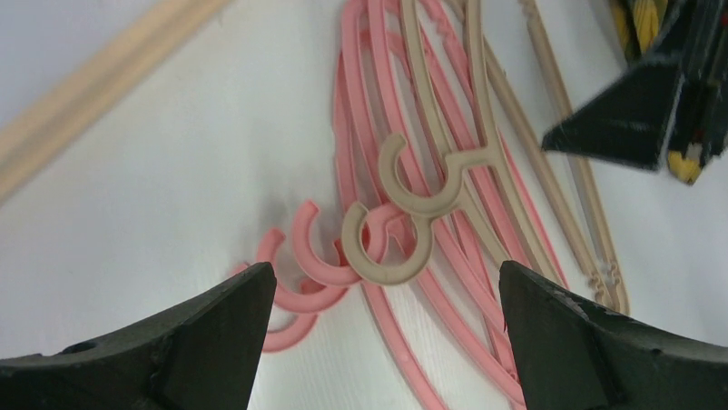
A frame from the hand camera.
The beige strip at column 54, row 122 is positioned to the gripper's left.
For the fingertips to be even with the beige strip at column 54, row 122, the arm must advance 5.5 inches.
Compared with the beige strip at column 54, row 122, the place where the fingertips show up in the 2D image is lower.
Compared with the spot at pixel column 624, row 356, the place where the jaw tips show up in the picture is higher.
